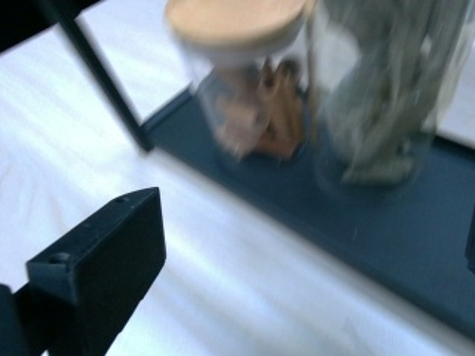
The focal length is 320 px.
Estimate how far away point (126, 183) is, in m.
0.227
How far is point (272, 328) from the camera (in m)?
0.161
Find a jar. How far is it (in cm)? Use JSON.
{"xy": [392, 43], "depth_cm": 11.8}
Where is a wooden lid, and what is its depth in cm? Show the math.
Pixel: (214, 24)
Endpoints: (171, 23), (299, 23)
Span in pixels = 299 - 171 = 128 px
Actual span ≈ 5.6 cm
Distance = focal length · actual span / span in pixels = 320 · 5.6 / 128 = 14.0 cm
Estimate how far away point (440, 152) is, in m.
0.193
